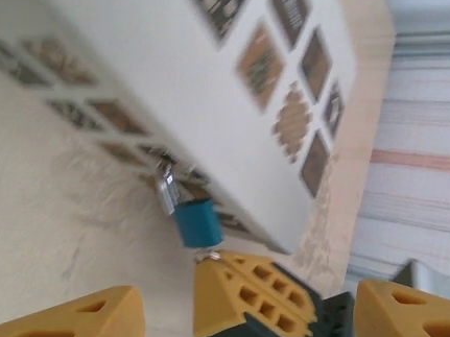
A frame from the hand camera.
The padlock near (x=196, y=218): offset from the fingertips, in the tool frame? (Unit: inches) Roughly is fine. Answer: 1 left, 2 down and 4 forward
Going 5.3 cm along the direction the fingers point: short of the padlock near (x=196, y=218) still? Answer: yes
